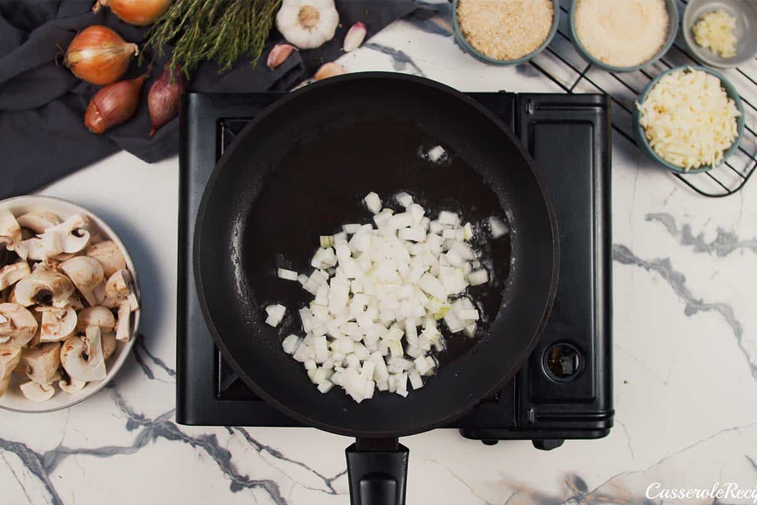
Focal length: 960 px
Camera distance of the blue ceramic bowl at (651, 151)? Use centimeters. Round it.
79 centimeters
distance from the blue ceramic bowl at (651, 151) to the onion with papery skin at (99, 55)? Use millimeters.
462 millimeters
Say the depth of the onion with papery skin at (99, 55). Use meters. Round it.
0.80 meters
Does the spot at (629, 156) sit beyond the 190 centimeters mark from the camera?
no
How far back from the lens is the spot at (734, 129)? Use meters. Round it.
0.79 meters
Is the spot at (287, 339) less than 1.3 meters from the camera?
yes
